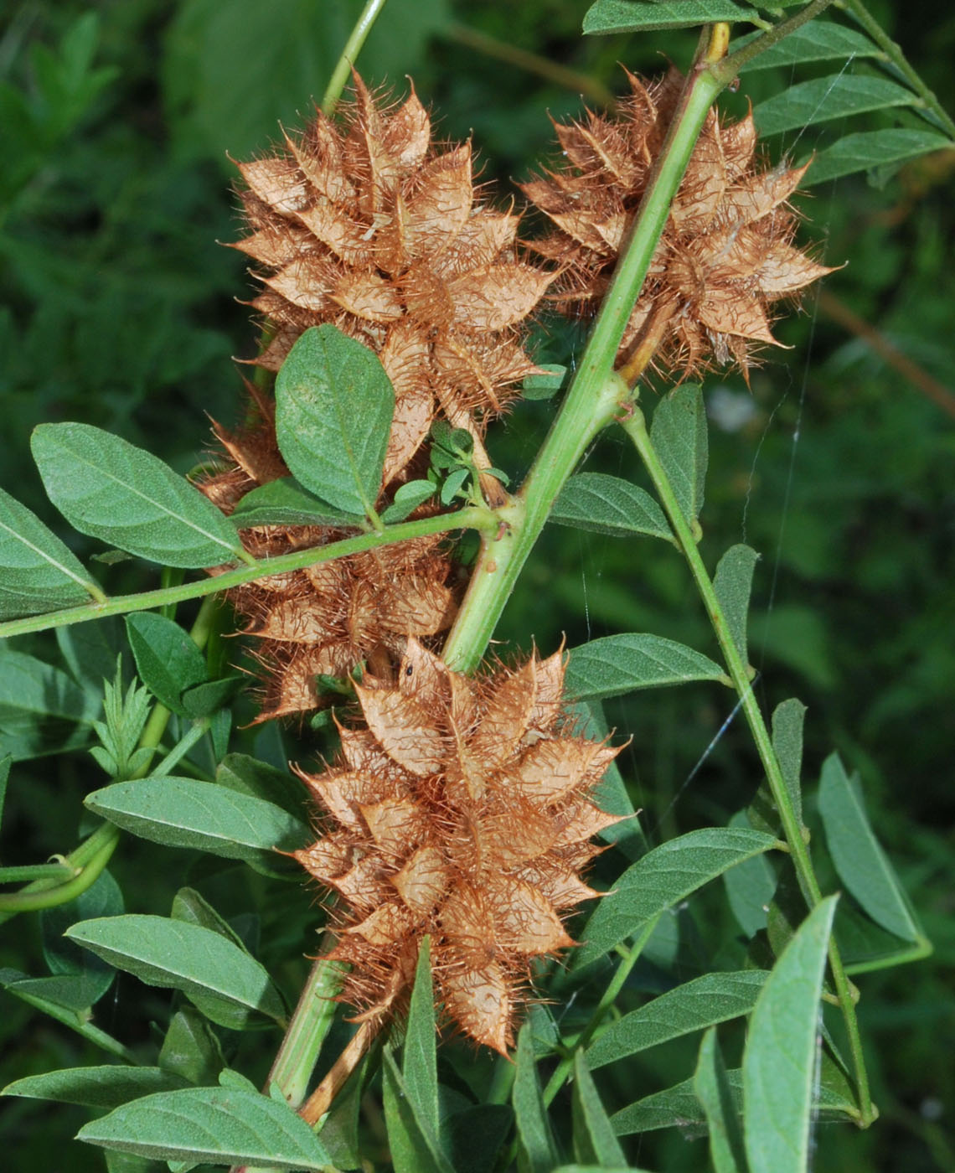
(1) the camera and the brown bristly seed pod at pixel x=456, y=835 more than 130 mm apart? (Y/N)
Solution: Y
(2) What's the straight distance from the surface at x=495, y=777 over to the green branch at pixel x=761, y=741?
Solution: 4.6 cm
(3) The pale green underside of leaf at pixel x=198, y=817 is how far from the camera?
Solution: 25.4 cm
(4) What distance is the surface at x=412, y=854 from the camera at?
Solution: 23.7 cm
